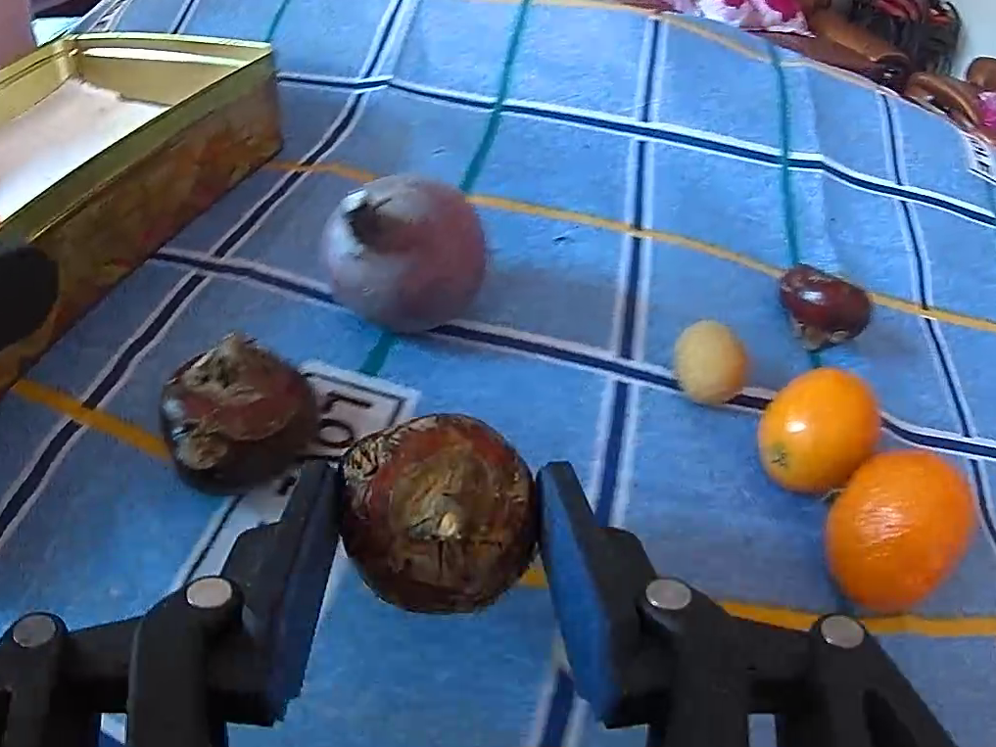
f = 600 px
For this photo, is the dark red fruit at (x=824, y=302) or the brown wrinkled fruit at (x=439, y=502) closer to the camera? the brown wrinkled fruit
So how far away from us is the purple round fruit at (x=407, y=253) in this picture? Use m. about 0.167 m
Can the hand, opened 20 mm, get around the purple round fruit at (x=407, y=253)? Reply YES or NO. NO
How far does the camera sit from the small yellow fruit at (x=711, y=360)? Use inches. about 6.7 in
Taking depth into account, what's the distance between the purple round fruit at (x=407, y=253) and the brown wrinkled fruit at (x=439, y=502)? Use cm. about 8.2 cm
